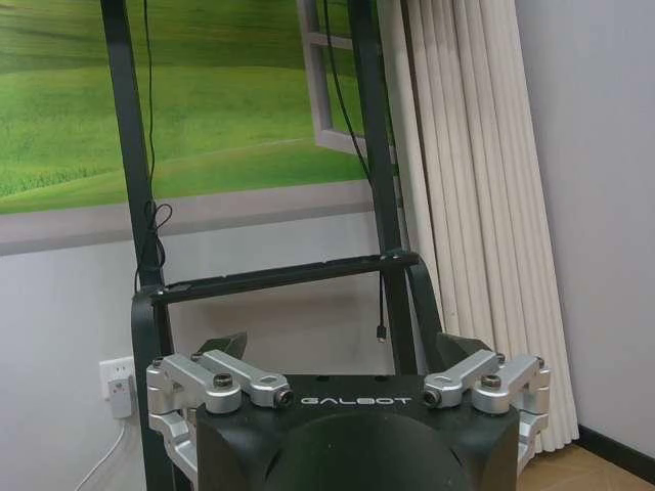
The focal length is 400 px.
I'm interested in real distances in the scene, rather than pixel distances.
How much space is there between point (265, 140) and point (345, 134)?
209 mm

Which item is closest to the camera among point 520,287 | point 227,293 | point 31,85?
point 227,293

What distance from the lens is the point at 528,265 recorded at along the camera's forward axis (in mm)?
1004

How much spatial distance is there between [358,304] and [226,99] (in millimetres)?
602

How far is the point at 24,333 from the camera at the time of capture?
83.5cm

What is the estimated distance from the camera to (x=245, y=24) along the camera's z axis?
3.160 ft

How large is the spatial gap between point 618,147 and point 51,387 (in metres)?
1.328

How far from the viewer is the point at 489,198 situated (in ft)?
3.211

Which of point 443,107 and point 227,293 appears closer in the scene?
point 227,293

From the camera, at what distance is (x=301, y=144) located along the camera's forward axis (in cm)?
100.3

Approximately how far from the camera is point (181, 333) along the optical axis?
0.923 m

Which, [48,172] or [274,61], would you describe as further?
[274,61]

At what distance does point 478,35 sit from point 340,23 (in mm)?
346

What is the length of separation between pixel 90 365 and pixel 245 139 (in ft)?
2.028

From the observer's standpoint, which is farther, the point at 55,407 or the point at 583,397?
the point at 583,397

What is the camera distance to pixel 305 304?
1004 millimetres

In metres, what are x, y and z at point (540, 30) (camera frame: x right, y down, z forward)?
(0.547, -0.552, 0.996)

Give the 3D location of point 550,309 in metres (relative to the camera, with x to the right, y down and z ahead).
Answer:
(0.583, 0.154, 1.021)

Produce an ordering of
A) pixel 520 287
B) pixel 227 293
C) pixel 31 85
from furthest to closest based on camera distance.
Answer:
pixel 520 287 → pixel 31 85 → pixel 227 293

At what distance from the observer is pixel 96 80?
2.868ft

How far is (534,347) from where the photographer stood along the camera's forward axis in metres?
0.999

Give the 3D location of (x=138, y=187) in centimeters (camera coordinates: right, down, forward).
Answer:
(-35.9, -12.0, 77.6)

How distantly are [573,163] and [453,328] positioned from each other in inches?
19.67
